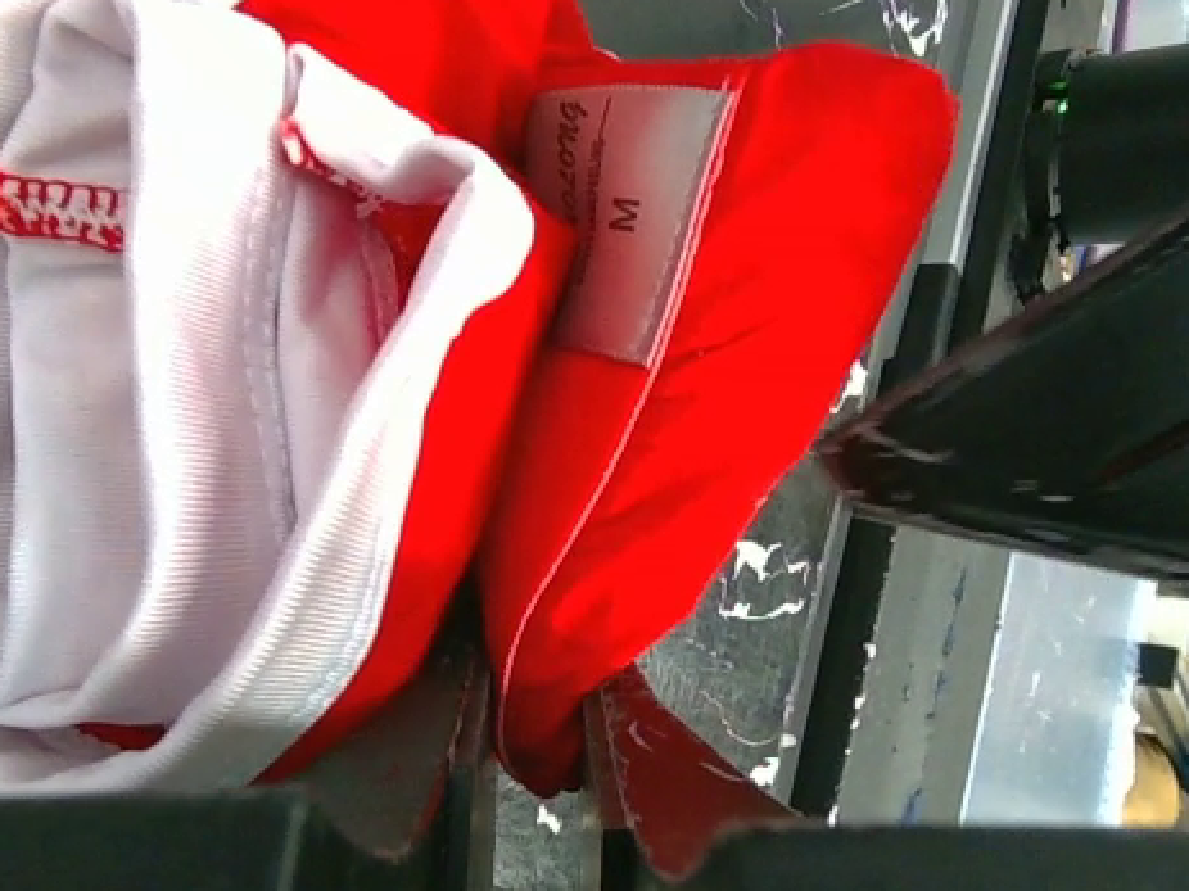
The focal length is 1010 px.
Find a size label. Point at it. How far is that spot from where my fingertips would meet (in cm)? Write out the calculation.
Where the fingertips would meet: pixel (543, 640), depth ≈ 14.9 cm
Size label: pixel (622, 155), depth ≈ 11.1 cm
Ahead = object depth - fingertip depth = 11.1 - 14.9 = -3.8 cm
Right of the fingertips ≈ 0.9 cm
Down from the fingertips ≈ -5.9 cm
Total distance = sqrt(ahead^2 + right^2 + down^2) = sqrt((-3.8)^2 + 0.9^2 + (-5.9)^2) = 7.1 cm
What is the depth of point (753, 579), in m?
0.23
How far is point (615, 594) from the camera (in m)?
0.11
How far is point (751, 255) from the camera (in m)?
0.10
